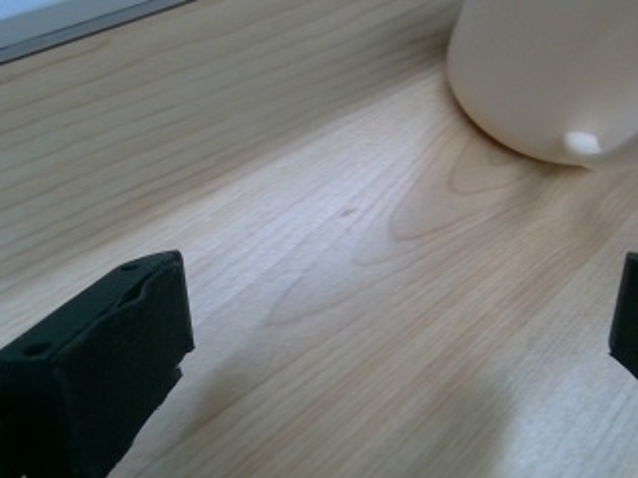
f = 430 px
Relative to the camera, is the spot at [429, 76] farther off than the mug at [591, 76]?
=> Yes.
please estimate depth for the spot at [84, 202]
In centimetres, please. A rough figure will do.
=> 14 centimetres.
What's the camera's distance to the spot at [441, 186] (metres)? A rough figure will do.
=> 0.15 metres.
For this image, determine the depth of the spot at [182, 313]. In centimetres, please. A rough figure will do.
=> 9 centimetres.
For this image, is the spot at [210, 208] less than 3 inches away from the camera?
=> No.
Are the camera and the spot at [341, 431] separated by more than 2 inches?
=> Yes.
